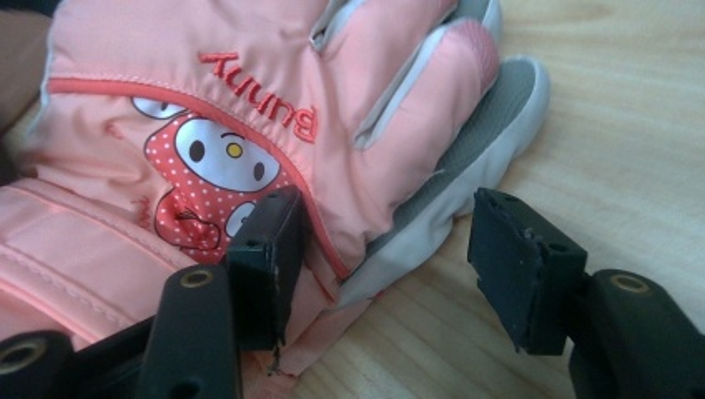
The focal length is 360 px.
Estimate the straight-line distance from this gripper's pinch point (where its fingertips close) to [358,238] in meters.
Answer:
0.023

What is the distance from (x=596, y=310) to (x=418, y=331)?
61mm

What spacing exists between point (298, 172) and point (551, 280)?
2.41 inches

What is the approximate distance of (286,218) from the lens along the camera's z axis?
79 millimetres

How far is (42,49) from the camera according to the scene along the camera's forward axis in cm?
24.3

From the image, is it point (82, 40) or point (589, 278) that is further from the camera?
point (82, 40)

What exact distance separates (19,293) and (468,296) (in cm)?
11.2

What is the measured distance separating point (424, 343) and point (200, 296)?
0.076 m

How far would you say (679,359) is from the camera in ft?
0.158

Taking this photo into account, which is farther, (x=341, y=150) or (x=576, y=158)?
(x=576, y=158)

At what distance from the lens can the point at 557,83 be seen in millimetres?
129

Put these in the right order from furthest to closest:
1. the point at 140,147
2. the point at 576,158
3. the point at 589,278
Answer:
1. the point at 576,158
2. the point at 140,147
3. the point at 589,278

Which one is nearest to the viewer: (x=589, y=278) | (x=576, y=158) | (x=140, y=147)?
(x=589, y=278)

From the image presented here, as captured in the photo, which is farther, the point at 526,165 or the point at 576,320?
the point at 526,165

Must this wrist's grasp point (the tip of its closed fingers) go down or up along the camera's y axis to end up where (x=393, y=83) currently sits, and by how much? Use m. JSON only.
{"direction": "up", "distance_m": 0.042}

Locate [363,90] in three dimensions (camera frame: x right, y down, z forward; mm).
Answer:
(3, -30, 99)

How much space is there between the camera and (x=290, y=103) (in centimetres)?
9.4

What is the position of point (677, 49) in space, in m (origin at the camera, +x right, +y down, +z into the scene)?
(0.109, -0.050, 0.120)

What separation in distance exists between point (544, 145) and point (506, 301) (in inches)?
2.65

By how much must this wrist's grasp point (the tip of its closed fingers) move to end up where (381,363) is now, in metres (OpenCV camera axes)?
(0.001, 0.045, 0.001)

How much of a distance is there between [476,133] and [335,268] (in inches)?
2.20

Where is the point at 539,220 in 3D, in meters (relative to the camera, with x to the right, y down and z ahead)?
(0.040, 0.005, 0.077)

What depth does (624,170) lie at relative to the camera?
0.111 meters

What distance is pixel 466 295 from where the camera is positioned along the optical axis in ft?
0.370

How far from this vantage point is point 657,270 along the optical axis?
0.325 feet

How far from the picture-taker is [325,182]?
92 mm

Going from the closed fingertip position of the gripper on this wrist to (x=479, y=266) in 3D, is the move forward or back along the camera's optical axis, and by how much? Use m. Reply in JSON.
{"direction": "back", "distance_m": 0.021}
